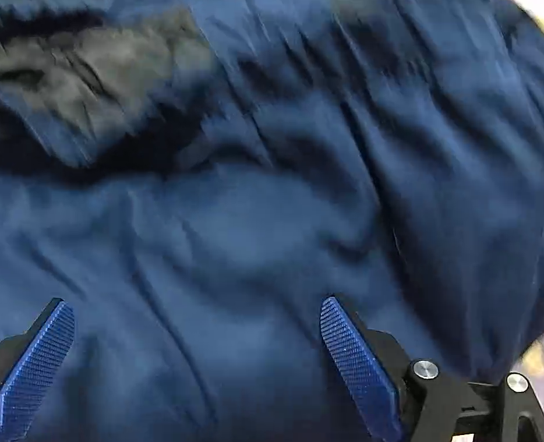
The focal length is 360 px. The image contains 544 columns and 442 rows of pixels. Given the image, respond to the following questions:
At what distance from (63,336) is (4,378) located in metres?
0.035

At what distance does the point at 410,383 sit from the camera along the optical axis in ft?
0.242

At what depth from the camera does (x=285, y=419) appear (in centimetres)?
11.3

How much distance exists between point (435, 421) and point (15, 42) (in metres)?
0.268

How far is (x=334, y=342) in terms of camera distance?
0.352ft

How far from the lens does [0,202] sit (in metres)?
0.138

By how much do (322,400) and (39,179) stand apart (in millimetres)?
160

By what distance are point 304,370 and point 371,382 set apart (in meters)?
0.043

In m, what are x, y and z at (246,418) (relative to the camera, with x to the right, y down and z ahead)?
(-0.006, 0.069, 0.112)

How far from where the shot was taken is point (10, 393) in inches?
2.23

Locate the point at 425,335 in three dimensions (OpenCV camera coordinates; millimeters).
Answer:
(64, 46, 131)

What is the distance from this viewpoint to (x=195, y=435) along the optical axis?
0.360 feet

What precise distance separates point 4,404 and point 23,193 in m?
0.123

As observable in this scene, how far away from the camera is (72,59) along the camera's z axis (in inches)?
6.81

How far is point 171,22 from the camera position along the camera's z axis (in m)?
0.198

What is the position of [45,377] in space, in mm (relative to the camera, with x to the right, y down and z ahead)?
(-60, 45, 77)

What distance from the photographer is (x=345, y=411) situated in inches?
4.49
